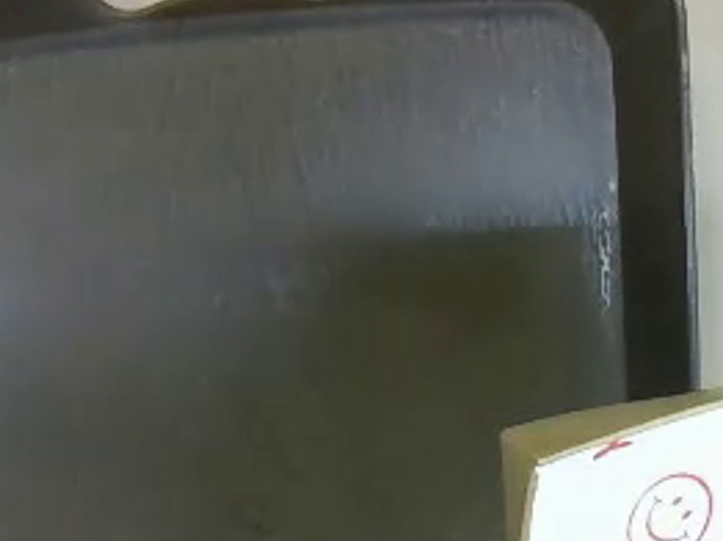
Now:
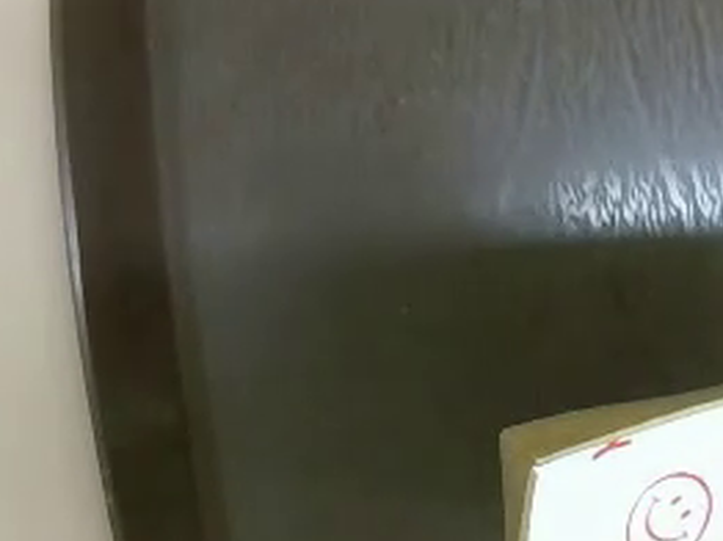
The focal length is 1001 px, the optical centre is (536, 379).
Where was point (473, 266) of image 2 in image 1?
[131, 376]
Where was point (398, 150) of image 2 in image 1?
[70, 285]
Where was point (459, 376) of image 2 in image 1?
[127, 464]
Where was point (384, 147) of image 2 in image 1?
[60, 283]
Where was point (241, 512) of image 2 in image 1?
out of view
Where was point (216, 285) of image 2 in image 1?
out of view
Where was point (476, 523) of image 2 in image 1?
out of view
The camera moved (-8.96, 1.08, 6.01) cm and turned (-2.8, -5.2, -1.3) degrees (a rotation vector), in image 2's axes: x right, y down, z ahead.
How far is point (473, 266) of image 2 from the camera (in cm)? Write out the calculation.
Same point in image 1: (131, 376)
Lens distortion: too large to triangulate
Estimated depth ≈ 26.8 cm
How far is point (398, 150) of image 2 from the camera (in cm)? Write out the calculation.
Same point in image 1: (70, 285)
Lens distortion: too large to triangulate
Estimated depth ≈ 26.0 cm
